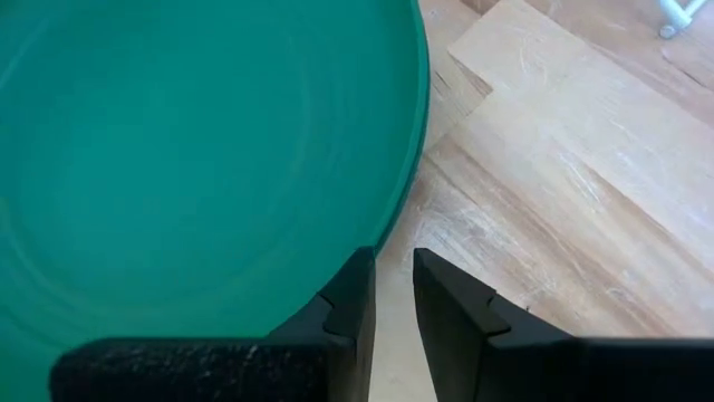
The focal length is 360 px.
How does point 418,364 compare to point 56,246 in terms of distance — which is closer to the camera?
point 418,364

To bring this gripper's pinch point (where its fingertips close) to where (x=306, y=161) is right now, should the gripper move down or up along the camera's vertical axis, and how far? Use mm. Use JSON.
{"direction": "up", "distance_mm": 37}

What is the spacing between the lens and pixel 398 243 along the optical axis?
151mm

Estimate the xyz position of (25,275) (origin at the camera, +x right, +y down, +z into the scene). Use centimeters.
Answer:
(-15.6, 3.3, 16.5)

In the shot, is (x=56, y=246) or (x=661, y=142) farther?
(x=56, y=246)

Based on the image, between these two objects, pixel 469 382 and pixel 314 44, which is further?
pixel 314 44

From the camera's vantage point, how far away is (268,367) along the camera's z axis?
3.5 cm

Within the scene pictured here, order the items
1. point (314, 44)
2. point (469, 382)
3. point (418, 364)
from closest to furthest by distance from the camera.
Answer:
point (469, 382), point (418, 364), point (314, 44)

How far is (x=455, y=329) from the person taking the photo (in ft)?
0.228

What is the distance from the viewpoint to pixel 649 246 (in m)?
0.133

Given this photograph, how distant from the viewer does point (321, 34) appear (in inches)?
6.49

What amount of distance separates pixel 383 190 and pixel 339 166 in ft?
0.074

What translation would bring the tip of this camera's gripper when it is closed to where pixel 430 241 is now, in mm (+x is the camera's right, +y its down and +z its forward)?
(18, -3, 40)

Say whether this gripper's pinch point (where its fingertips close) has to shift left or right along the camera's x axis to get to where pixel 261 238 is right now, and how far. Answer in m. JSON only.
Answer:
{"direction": "left", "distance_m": 0.053}

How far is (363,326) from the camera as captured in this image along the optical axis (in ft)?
0.216

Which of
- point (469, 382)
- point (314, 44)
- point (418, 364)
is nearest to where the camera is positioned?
point (469, 382)

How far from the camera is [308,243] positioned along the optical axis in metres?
0.146

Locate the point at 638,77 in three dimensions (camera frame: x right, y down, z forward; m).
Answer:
(0.115, -0.052, 0.148)

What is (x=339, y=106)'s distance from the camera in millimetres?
157

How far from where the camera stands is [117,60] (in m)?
0.190

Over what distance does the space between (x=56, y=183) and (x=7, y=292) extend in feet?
0.174

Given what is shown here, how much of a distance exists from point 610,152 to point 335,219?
0.374 feet

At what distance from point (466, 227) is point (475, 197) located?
13 mm

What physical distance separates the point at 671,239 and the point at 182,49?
23.3 centimetres

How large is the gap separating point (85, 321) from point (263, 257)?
0.084 metres

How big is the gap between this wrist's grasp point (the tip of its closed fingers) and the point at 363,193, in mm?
43

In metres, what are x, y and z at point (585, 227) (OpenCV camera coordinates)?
(0.087, 0.009, 0.139)
